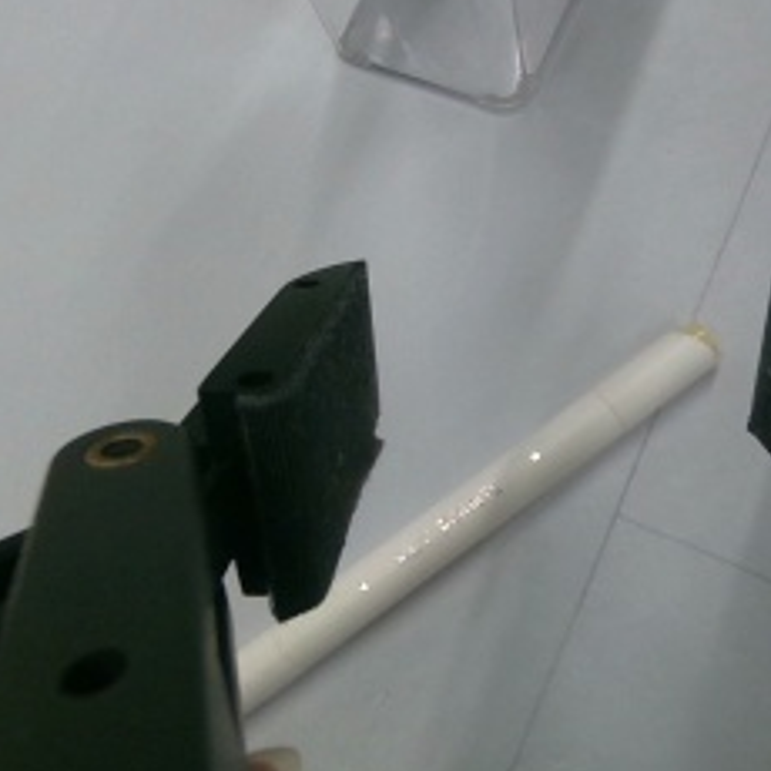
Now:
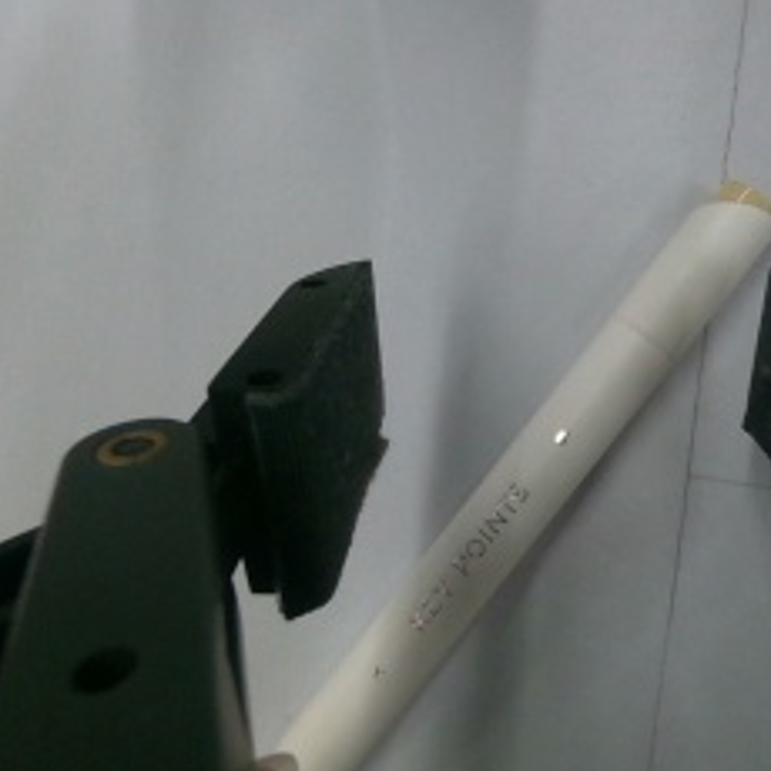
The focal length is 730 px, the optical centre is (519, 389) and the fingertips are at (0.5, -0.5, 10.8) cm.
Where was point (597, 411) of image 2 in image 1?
[564, 447]
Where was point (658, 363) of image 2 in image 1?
[615, 428]
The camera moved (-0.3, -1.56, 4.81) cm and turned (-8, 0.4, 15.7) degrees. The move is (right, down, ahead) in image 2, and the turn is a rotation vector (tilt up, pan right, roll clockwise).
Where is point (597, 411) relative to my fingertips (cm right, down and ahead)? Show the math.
Match in image 1: (564, 447)
Lens distortion: small
Corrected for the turn = (564, 447) rotated by (8, -0.4, -15.7) degrees = (559, 333)
Parallax in y = 333 - 411 = -78 px
Pixels from centre = 333 - 389 = -56 px
Depth = (focal length * move down - pixels from centre * move ahead) / parallax = (730 * (-1.56) - (-56) * 4.81) / (-78) = (-1138.8 - (-269.36)) / (-78) = -869.44 / (-78) = 11.1 cm
Right of the camera = (x - centre x) * depth / focal length = (597 - 519) * 11.1 / 730 = 1.2 cm
Down from the camera = (y - centre y) * depth / focal length = (411 - 389) * 11.1 / 730 = 0.3 cm
From the fingertips = (right, down, depth) - fingertips = (1.2, 0.3, 11.1) - (0.5, -0.5, 10.8) = (0.7, 0.8, 0.3) cm
Between the fingers? yes
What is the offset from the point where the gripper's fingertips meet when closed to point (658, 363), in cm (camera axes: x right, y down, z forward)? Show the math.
Match in image 1: (615, 428)
Lens distortion: small
Corrected for the turn = (615, 428) rotated by (8, -0.4, -15.7) degrees = (603, 300)
Parallax in y = 300 - 363 = -63 px
Pixels from centre = 300 - 389 = -89 px
Depth = (focal length * move down - pixels from centre * move ahead) / parallax = (730 * (-1.56) - (-89) * 4.81) / (-63) = (-1138.8 - (-428.09)) / (-63) = -710.71 / (-63) = 11.3 cm
Right of the camera = (x - centre x) * depth / focal length = (658 - 519) * 11.3 / 730 = 2.2 cm
Down from the camera = (y - centre y) * depth / focal length = (363 - 389) * 11.3 / 730 = -0.4 cm
From the fingertips = (right, down, depth) - fingertips = (2.2, -0.4, 11.3) - (0.5, -0.5, 10.8) = (1.7, 0.1, 0.5) cm
Between the fingers? yes
